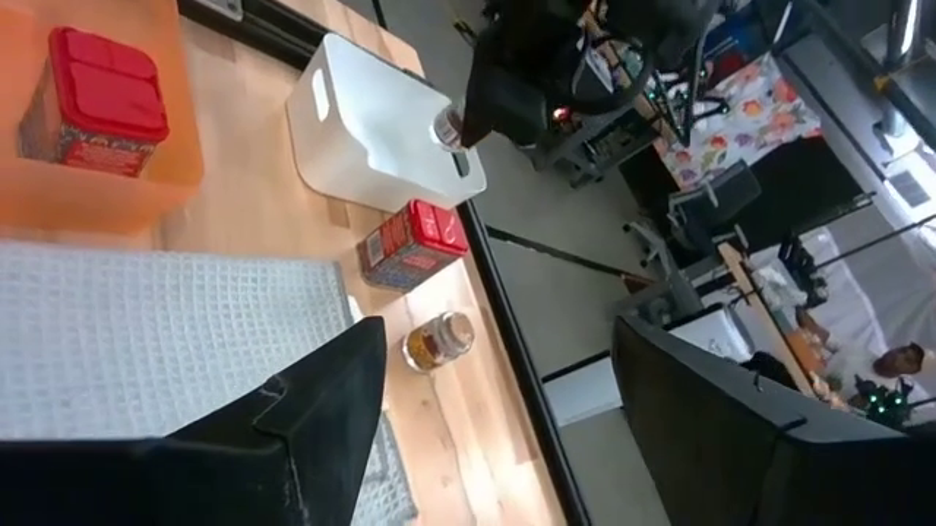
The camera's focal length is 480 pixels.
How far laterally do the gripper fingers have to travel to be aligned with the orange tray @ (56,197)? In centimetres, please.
About 22.7 centimetres to the left.
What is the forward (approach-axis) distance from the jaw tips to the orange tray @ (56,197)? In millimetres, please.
148 millimetres from the fingertips.
